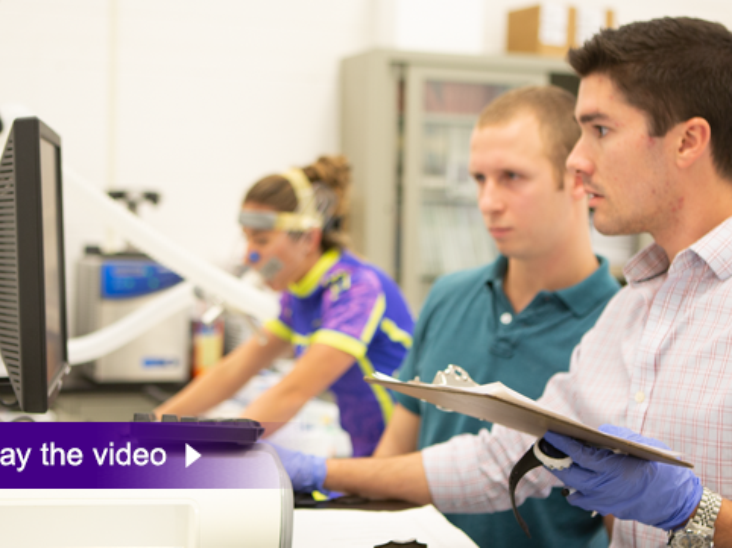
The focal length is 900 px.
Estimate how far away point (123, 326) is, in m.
2.395
